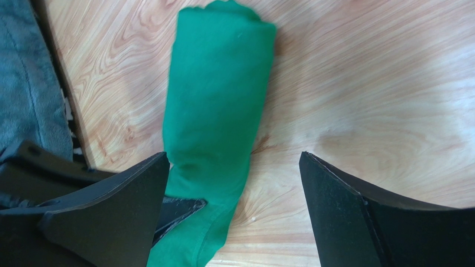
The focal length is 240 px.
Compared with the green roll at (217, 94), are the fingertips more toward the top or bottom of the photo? Bottom.
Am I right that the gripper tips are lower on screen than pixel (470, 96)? Yes.
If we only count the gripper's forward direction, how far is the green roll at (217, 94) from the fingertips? Roughly 43 millimetres.
